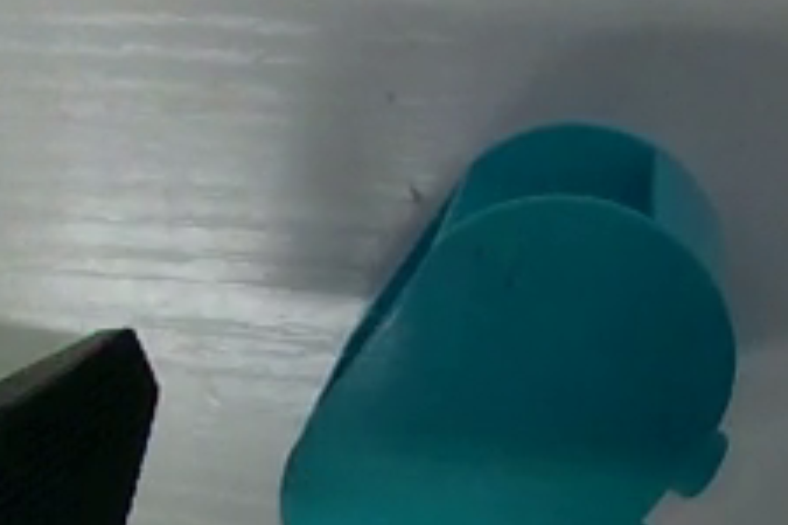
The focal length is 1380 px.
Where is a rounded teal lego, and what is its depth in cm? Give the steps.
Position in the image: (534, 379)
Opposite edges: (380, 298), (659, 497)
Apparent span = sqrt((659 - 380)^2 + (497 - 298)^2) = 343 px
Actual span: about 3.9 cm
Depth = focal length * actual span / apparent span = 1380 * 3.9 / 343 = 15.7 cm
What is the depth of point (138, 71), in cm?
17.5
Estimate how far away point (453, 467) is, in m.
0.155
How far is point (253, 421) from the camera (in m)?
0.190
